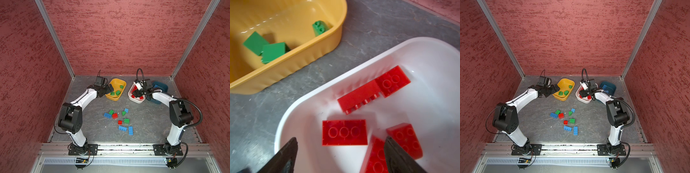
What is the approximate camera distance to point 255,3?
0.20 meters

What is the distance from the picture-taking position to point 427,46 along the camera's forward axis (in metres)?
0.15

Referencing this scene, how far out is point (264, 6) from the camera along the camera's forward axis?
207 mm

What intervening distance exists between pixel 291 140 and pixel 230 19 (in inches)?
10.36

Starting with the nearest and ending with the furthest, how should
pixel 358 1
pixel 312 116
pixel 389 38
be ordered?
pixel 312 116
pixel 389 38
pixel 358 1

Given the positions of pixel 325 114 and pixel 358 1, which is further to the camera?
pixel 358 1

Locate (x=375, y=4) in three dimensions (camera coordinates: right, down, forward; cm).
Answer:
(6.8, -17.2, 24.2)

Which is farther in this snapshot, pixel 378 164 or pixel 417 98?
pixel 417 98

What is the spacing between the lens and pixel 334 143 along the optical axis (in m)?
0.15

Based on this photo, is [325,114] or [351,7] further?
[351,7]

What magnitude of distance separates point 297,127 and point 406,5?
1.023 feet

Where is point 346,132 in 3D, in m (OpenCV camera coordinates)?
(0.002, 0.061, 0.156)

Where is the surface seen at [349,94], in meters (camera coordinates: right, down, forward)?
(0.005, 0.010, 0.160)

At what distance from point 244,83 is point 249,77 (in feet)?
0.07

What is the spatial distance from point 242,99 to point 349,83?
0.662ft

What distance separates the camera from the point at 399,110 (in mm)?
183

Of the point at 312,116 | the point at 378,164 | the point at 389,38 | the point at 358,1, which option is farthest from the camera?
the point at 358,1

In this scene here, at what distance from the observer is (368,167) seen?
0.14 metres

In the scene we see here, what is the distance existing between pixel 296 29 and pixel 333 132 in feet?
0.68

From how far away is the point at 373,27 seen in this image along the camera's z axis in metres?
0.23

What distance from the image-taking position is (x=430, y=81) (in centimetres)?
18.1

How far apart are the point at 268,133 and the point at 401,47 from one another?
239mm

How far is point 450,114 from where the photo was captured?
175 millimetres
